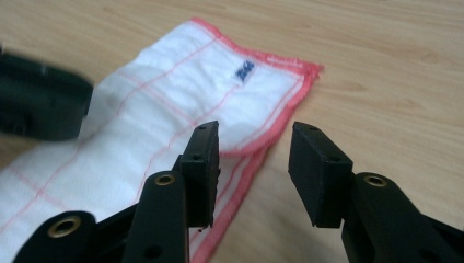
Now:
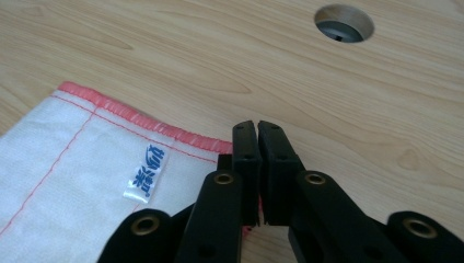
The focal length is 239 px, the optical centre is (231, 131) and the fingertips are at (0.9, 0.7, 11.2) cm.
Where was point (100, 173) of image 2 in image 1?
[217, 66]
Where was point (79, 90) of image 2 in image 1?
[207, 25]
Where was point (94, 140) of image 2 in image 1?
[214, 51]
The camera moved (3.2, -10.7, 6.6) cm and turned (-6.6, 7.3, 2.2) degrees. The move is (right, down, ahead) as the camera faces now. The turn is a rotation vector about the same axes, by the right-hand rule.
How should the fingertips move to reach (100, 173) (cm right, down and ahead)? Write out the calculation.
Match in image 1: (217, 66)
Lens distortion: small
Without the rotation = (217, 66) rotated by (6.6, -7.3, -2.2) degrees = (182, 35)
Parallax in y = 35 − 173 = -138 px
Pixels from centre = 35 − 131 = -96 px
Depth = (focal length × move down − pixels from centre × move ahead) ÷ parallax = (239 × (-10.7) − (-96) × 6.6) ÷ (-138) = (-2557.3 − (-633.6)) ÷ (-138) = -1923.7 ÷ (-138) = 13.9 cm
Right of the camera = (x − centre x) × depth ÷ focal length = (100 − 231) × 13.9 ÷ 239 = -7.6 cm
Down from the camera = (y − centre y) × depth ÷ focal length = (173 − 131) × 13.9 ÷ 239 = 2.4 cm
Offset = (right, down, depth) − fingertips = (-7.6, 2.4, 13.9) − (0.9, 0.7, 11.2) = (-8.5, 1.7, 2.7) cm
Between the fingers? no
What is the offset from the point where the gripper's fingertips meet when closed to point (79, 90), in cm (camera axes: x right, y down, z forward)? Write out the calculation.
Match in image 1: (207, 25)
Lens distortion: small
Without the rotation = (207, 25) rotated by (6.6, -7.3, -2.2) degrees = (168, -11)
Parallax in y = -11 − 90 = -101 px
Pixels from centre = -11 − 131 = -142 px
Depth = (focal length × move down − pixels from centre × move ahead) ÷ parallax = (239 × (-10.7) − (-142) × 6.6) ÷ (-101) = (-2557.3 − (-937.2)) ÷ (-101) = -1620.1 ÷ (-101) = 16.0 cm
Right of the camera = (x − centre x) × depth ÷ focal length = (79 − 231) × 16.0 ÷ 239 = -10.2 cm
Down from the camera = (y − centre y) × depth ÷ focal length = (90 − 131) × 16.0 ÷ 239 = -2.7 cm
Offset = (right, down, depth) − fingertips = (-10.2, -2.7, 16.0) − (0.9, 0.7, 11.2) = (-11.1, -3.4, 4.8) cm
Between the fingers? no
